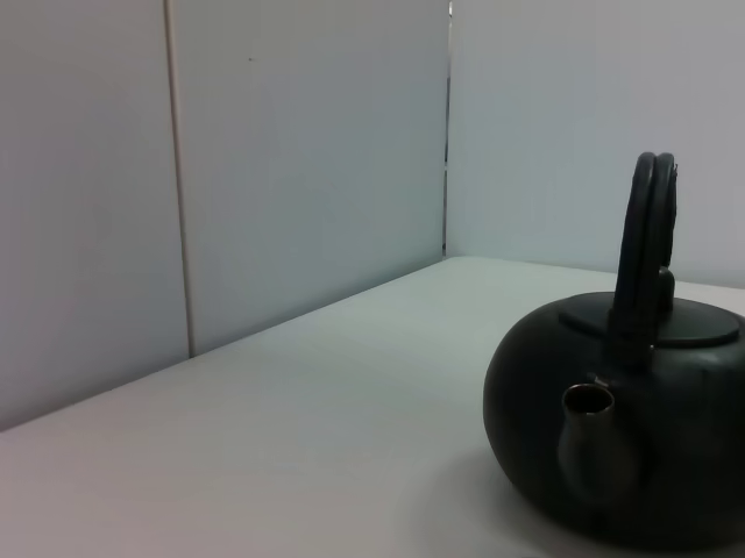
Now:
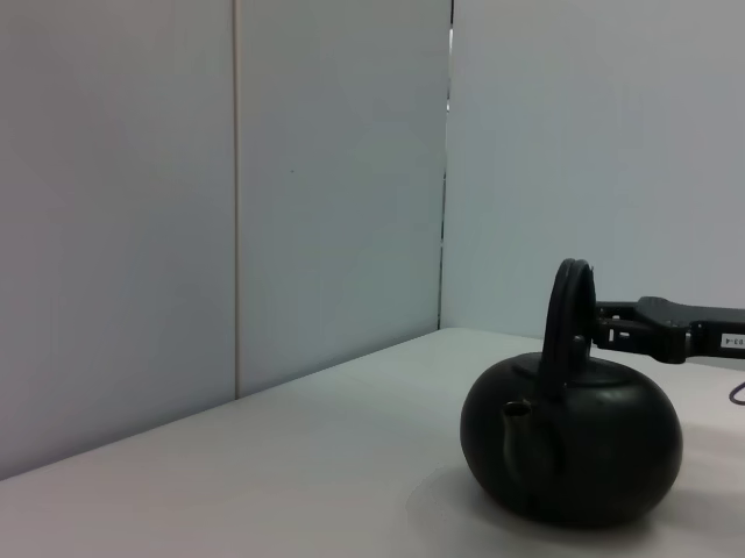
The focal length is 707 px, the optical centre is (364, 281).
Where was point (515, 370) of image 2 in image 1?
[564, 321]
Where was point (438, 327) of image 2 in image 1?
[443, 256]
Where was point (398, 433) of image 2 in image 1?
[396, 399]
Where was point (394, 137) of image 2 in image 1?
[384, 20]
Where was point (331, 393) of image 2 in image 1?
[311, 345]
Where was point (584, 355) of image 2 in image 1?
[671, 297]
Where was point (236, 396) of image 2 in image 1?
[190, 354]
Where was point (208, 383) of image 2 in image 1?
[150, 339]
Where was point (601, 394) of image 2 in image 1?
[704, 358]
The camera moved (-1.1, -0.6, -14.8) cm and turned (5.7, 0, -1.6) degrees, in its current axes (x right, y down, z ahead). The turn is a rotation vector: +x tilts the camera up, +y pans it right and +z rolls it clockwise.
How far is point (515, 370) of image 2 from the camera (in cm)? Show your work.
Same point in image 1: (564, 321)
Lens distortion: small
With the camera's turn undone = (564, 321) rotated by (-5.7, 0, 1.6) degrees = (564, 398)
Disparity in x = 564 - 515 = 49 px
Pixels from centre = 564 - 364 = 200 px
Depth = (focal length * move right - pixels from centre * move ahead) / disparity = (707 * (-1.1) - 200 * (-14.8)) / 49 = (-777.7 - (-2960)) / 49 = 2182.3 / 49 = 44.5 cm
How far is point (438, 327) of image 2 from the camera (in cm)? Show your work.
Same point in image 1: (443, 256)
Lens distortion: small
With the camera's turn undone = (443, 256) rotated by (-5.7, 0, 1.6) degrees = (443, 329)
Disparity in x = 443 - 438 = 5 px, too small to triangulate
Depth: about 99.7 cm
